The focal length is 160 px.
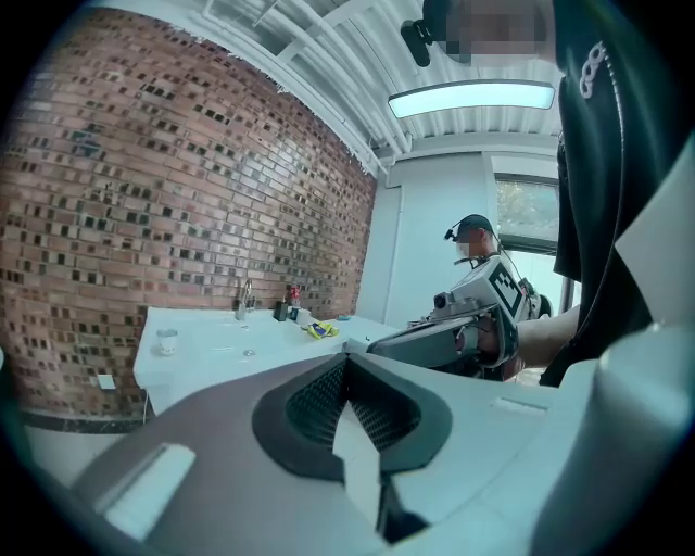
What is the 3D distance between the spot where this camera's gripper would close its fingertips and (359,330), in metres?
1.23

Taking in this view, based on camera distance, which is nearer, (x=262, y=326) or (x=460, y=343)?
(x=460, y=343)

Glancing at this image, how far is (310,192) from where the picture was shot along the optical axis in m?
1.22

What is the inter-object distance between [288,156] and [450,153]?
6.052 feet

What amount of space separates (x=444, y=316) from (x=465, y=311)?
3.2cm

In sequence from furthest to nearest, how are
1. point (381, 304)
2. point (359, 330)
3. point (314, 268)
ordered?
point (381, 304) → point (314, 268) → point (359, 330)

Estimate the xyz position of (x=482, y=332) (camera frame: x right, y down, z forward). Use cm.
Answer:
(13.2, 5.7, 13.1)

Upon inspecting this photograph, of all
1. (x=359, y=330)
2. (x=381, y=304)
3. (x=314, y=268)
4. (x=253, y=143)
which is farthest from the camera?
(x=381, y=304)

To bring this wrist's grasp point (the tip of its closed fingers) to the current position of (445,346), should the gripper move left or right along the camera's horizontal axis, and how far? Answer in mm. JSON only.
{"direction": "right", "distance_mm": 76}

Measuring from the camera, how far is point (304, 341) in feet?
2.87

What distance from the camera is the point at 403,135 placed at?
139.0 centimetres

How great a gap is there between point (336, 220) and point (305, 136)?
2.589 ft

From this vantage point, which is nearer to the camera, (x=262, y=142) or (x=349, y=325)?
(x=262, y=142)

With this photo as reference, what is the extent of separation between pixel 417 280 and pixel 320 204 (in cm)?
122.4

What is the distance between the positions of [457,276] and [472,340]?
1635 mm

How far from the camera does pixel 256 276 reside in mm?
984

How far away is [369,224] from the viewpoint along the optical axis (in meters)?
2.04

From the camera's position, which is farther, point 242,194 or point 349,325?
point 349,325

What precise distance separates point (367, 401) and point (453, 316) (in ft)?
0.47

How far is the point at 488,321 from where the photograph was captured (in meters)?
0.13

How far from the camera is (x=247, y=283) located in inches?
33.96

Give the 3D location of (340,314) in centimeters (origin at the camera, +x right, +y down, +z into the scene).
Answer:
(-9.6, 43.6, 180.3)

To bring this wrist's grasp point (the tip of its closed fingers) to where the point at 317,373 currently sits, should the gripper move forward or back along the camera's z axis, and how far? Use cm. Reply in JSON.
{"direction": "back", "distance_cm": 2.8}

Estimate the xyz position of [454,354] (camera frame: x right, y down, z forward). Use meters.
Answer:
(0.093, 0.070, 0.122)

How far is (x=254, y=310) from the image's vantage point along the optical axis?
99.2 cm

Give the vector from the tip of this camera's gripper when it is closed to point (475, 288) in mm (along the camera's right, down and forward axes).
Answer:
(129, -39, 43)

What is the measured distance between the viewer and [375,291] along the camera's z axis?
6.354ft
